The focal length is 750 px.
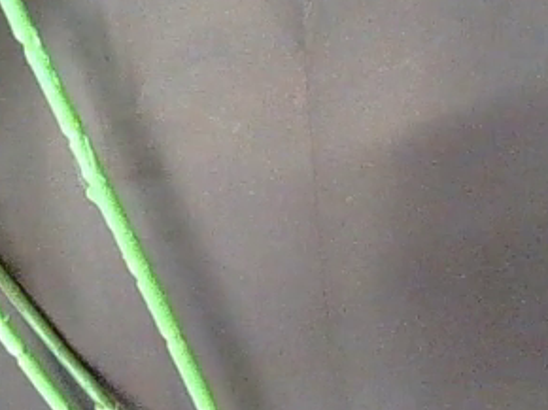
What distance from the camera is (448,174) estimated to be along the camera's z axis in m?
0.17

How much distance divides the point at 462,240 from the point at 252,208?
5.1 cm

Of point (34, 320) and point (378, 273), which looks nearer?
point (378, 273)

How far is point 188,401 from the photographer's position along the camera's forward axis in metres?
0.21

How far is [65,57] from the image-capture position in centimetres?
19.1

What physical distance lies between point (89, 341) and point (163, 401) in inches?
1.09

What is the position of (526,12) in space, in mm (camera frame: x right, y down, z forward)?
(51, -39, 158)

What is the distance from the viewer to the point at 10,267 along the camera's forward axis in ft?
0.70

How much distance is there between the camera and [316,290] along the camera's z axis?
186 mm

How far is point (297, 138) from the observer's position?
17.8 centimetres

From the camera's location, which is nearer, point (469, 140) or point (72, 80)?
point (469, 140)

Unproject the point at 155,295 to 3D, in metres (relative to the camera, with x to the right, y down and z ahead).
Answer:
(-0.030, 0.023, 0.187)

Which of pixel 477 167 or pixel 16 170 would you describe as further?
pixel 16 170

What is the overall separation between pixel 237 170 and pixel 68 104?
0.04m

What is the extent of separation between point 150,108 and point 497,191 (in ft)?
0.28

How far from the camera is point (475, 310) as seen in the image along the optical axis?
17.5 centimetres

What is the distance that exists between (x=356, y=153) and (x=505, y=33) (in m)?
0.04

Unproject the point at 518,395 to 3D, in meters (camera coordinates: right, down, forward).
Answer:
(0.059, 0.046, 0.177)

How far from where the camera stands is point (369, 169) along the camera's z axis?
0.17 metres

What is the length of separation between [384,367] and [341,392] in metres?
0.01

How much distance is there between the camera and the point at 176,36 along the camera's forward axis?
0.18m
